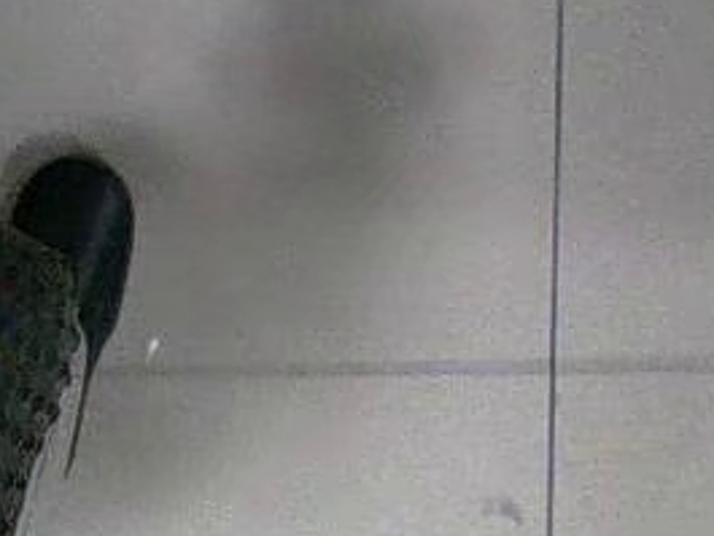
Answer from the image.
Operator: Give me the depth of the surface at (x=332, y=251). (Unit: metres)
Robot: 0.614
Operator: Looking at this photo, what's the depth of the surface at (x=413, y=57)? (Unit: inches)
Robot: 23.6
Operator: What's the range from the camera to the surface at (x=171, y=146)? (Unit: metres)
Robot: 0.594
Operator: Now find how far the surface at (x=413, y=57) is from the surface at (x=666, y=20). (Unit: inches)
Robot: 5.8
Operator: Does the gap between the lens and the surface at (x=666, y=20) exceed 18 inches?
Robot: yes
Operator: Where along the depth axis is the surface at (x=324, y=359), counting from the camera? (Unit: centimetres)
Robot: 62.6
